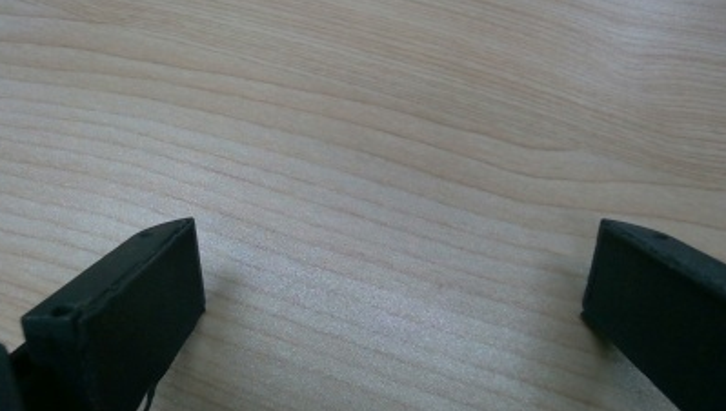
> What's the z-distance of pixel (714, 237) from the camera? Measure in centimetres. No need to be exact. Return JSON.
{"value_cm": 11}
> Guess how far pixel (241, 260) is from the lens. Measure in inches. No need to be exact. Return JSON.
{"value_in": 4}
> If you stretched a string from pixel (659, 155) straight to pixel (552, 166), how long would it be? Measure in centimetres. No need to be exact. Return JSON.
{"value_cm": 3}
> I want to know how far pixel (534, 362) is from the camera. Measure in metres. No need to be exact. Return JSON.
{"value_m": 0.09}
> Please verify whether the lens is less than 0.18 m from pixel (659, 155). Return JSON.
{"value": true}
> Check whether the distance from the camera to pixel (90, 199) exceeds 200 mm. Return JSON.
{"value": false}
